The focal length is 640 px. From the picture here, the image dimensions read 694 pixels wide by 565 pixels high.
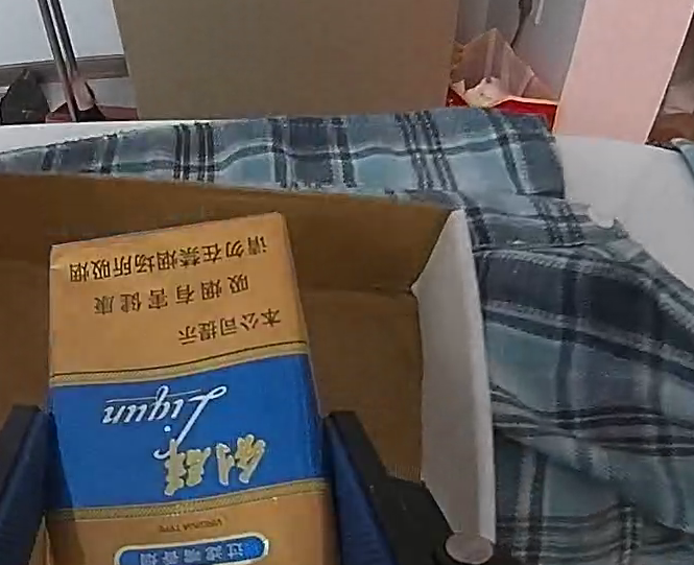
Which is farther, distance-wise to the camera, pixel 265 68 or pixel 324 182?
pixel 265 68

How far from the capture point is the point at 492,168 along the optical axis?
266 millimetres

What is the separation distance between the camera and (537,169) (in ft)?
0.87

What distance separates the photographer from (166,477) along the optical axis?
0.10 meters

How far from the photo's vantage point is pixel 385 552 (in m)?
0.08

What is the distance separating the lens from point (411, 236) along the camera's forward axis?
192 mm

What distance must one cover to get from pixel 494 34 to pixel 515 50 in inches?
3.89

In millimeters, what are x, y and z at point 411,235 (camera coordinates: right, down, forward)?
(20, -14, 192)

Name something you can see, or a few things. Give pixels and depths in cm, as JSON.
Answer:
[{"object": "cardboard box", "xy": [400, 387], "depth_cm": 19.3}, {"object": "cigarette pack", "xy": [181, 429], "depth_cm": 11.0}]

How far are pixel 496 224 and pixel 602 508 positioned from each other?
10.8cm

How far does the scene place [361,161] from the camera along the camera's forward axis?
0.857ft

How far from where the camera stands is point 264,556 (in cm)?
10.0

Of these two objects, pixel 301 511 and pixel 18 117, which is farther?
pixel 18 117

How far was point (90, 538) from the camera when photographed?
0.10 meters

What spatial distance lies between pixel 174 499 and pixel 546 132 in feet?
0.78

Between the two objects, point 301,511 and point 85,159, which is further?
point 85,159

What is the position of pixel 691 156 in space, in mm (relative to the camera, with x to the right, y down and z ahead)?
(175, -58, 281)

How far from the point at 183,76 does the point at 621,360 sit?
915mm
